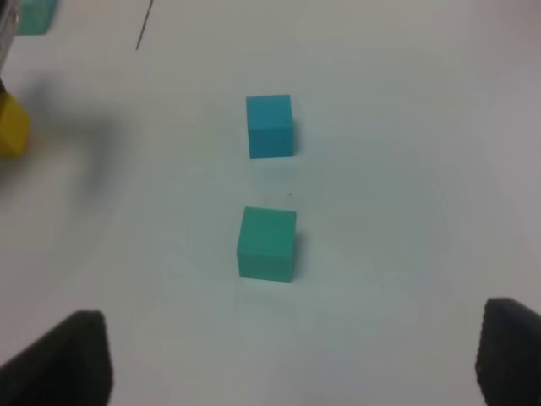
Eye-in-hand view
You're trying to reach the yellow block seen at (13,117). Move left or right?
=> left
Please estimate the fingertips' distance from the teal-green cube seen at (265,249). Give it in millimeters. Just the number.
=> 240
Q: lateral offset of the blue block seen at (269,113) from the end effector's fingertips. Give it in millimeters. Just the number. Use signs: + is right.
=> -3
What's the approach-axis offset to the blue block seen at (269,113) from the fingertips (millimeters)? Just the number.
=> 338
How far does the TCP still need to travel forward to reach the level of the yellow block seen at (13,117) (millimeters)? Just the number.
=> 344
